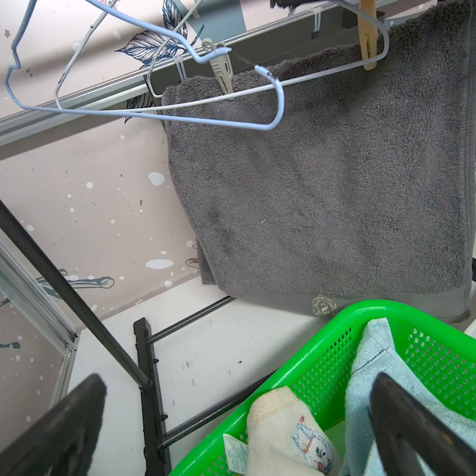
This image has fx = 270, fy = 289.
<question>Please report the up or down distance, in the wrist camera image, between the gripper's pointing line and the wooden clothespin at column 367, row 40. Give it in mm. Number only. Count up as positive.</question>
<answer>127</answer>
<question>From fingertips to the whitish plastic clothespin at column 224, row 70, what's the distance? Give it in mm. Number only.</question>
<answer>317</answer>
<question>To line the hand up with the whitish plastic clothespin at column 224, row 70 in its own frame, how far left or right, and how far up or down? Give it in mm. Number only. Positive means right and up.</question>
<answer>-13, 106</answer>
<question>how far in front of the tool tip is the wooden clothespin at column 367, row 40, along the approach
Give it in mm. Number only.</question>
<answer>248</answer>
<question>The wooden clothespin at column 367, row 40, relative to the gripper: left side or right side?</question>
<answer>right</answer>
